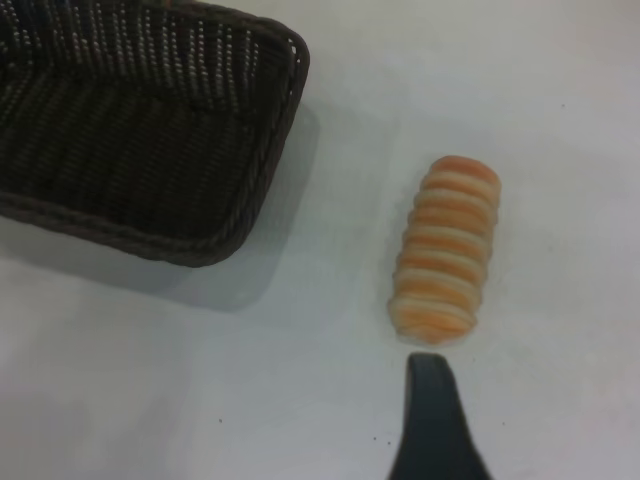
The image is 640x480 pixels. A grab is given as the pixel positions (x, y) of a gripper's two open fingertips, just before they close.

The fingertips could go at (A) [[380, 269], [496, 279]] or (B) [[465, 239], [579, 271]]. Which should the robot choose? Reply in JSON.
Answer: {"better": "A", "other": "finger_hits_object"}

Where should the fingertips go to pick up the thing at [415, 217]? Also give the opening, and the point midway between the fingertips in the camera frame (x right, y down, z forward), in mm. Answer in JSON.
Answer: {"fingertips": [[387, 238], [501, 267]], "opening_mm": 86, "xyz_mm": [97, 6, 458]}

